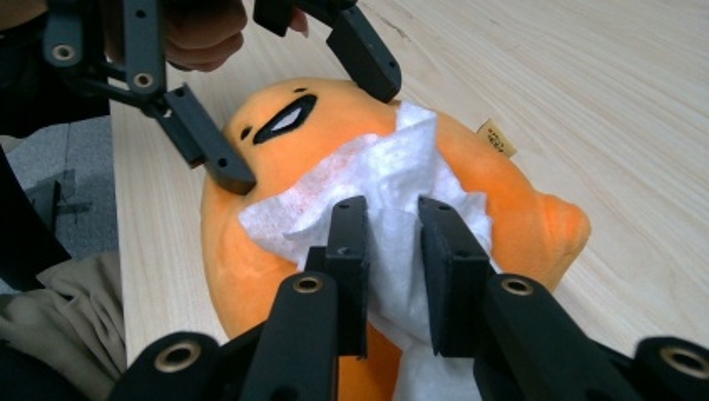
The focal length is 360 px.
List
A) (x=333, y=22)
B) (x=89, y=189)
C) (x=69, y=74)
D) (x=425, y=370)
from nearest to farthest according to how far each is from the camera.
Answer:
(x=425, y=370)
(x=69, y=74)
(x=333, y=22)
(x=89, y=189)

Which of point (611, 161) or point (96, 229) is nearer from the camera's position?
point (611, 161)

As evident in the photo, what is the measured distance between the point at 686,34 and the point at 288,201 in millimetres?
374

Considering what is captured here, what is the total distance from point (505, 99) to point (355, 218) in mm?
227

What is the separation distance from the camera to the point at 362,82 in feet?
0.519

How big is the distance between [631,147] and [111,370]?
1.272 feet

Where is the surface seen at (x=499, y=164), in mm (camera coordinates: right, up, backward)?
(43, 11, -107)

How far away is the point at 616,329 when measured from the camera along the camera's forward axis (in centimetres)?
15.9

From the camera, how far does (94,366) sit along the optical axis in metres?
0.258

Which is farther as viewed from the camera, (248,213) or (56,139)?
(56,139)

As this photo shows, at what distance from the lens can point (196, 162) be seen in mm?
122

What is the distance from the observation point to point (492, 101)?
26.5cm

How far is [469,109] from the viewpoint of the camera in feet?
0.856

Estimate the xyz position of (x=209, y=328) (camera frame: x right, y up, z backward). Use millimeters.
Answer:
(-71, -63, -177)

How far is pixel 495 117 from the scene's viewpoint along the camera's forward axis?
0.253 m

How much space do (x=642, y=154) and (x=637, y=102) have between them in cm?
5.3

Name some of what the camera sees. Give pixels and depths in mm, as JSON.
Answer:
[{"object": "white tissue", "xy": [393, 192], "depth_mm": 92}]

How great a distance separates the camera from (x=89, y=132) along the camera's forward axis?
142.0 cm
